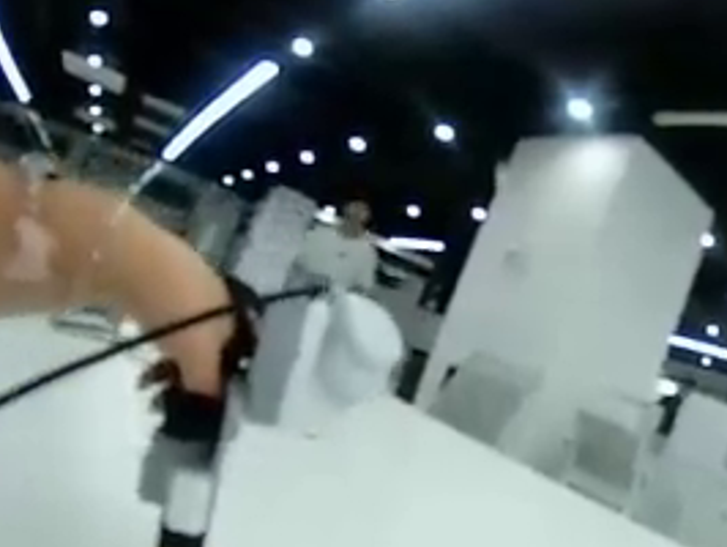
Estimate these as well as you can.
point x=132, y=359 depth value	91.6 cm
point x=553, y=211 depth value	298.2 cm
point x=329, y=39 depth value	363.1 cm
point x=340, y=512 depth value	53.2 cm
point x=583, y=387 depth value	269.6 cm
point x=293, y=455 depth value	68.8 cm
